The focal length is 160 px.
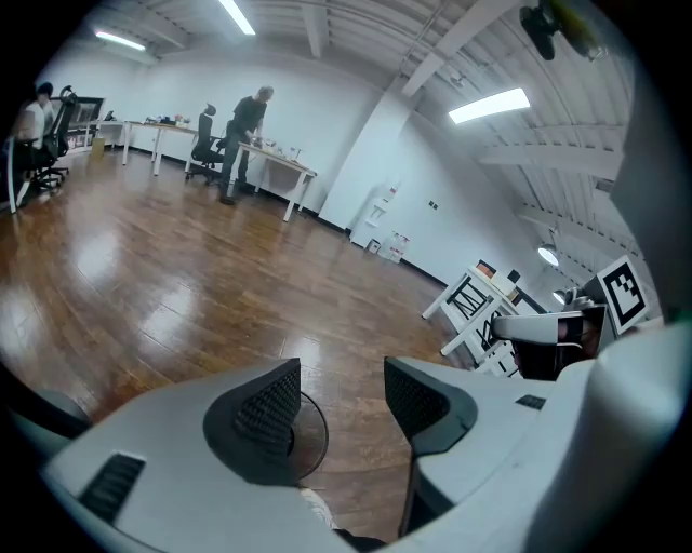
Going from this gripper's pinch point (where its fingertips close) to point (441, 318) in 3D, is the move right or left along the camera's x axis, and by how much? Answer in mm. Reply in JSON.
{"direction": "right", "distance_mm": 1298}

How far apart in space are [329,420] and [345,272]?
126.3cm

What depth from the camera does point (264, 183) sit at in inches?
98.76

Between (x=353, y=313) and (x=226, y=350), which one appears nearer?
(x=226, y=350)

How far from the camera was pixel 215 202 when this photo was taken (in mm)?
1500

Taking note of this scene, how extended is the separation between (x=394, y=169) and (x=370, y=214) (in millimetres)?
947

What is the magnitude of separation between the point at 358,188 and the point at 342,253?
4.067 feet

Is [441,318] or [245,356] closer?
[245,356]

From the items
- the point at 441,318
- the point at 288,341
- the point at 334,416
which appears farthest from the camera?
the point at 441,318

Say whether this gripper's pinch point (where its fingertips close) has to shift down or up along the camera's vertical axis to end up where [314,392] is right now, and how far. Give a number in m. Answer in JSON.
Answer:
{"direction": "down", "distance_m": 0.442}

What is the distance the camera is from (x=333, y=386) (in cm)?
66.4

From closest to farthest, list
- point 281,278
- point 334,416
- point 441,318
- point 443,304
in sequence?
1. point 334,416
2. point 281,278
3. point 441,318
4. point 443,304

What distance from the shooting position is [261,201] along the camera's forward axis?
2.22 metres

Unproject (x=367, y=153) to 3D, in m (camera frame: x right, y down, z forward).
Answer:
(0.352, -1.880, 2.170)

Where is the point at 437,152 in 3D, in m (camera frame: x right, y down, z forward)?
(1.616, -2.142, 2.224)

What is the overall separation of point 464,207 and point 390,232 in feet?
5.32

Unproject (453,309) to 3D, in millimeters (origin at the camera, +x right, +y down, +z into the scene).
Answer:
(1686, 520, 2233)

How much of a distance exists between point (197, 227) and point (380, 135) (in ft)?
8.67

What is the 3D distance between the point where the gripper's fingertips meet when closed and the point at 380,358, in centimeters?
96.3

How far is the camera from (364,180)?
2398mm

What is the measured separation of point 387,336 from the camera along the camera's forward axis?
3.741ft

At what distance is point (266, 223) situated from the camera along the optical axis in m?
1.69

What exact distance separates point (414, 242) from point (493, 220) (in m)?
1.98

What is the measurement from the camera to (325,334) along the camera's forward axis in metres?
0.89

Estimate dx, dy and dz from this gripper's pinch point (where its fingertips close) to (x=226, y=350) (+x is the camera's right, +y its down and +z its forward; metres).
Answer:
(-0.490, 0.254, 0.444)

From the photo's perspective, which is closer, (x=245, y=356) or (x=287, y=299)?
(x=245, y=356)

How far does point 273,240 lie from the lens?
1.45 meters
